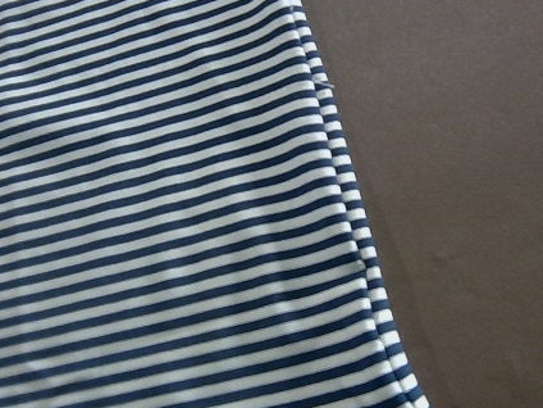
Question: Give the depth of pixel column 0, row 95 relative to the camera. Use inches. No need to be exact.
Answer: 9 in

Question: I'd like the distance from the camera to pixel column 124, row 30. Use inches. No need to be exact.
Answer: 9 in

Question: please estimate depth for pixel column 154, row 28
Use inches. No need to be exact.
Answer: 9 in

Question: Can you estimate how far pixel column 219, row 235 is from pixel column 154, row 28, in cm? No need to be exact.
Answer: 9 cm

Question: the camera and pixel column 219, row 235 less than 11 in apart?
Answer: Yes

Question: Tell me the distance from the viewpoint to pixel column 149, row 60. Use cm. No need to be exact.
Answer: 22 cm

